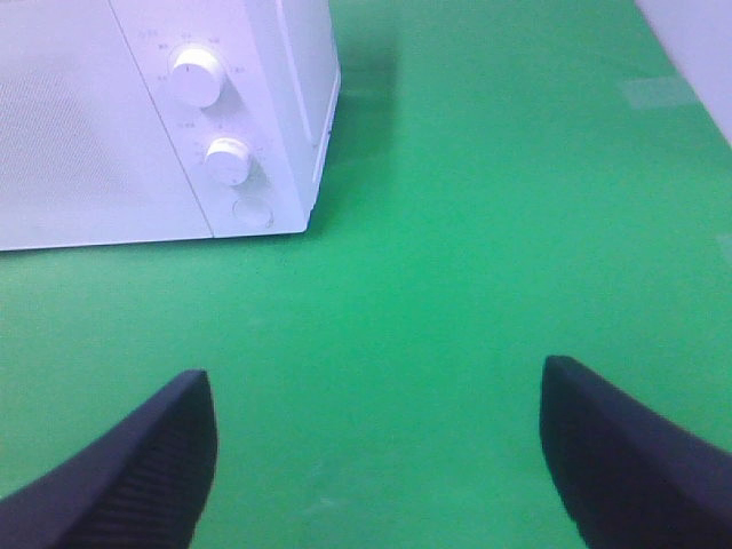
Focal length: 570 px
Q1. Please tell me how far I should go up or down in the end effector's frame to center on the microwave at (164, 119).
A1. up 0.7 centimeters

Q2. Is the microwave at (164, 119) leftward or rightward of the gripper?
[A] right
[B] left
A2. [B]

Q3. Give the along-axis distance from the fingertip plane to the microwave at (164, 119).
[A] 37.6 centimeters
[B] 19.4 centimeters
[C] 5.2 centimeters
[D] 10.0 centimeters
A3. [A]

